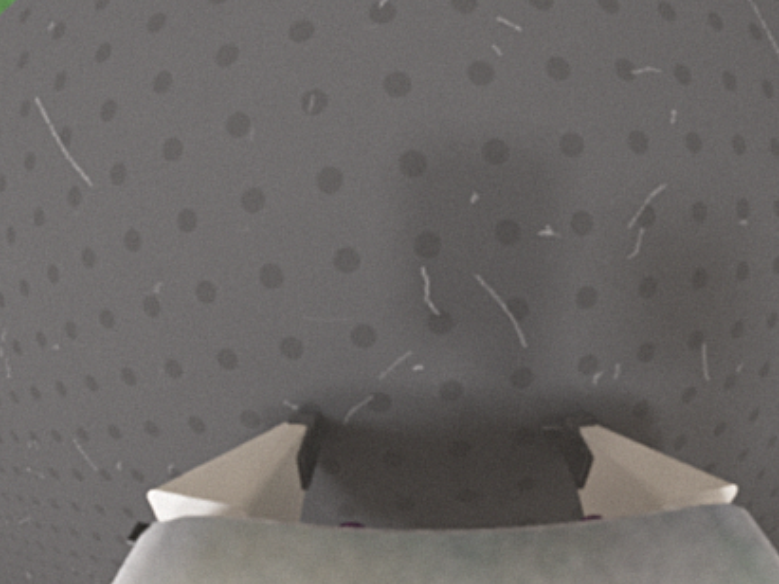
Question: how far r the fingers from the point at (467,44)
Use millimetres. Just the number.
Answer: 97

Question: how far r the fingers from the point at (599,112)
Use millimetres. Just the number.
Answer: 91

